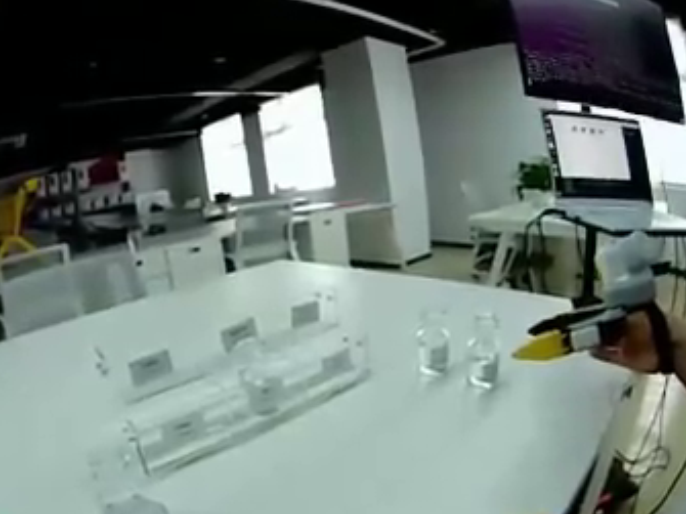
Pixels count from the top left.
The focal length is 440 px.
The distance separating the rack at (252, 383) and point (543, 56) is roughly 89 cm.
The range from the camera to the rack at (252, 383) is 49 cm.
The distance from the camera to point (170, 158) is 560 cm.
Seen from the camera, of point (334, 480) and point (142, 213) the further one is point (142, 213).
